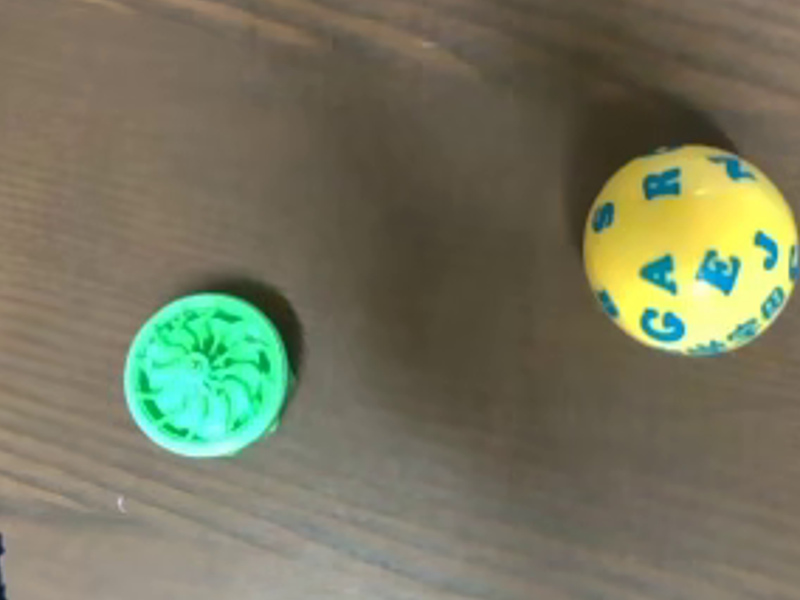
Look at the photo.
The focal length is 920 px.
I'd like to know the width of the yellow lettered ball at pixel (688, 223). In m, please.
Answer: 0.062 m
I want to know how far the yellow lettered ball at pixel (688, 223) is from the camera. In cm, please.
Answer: 26.1 cm
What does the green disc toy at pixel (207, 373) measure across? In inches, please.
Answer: 2.0 in
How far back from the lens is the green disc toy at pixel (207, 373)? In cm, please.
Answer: 28.9 cm
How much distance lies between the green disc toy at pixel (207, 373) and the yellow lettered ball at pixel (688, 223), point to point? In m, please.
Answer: 0.154 m
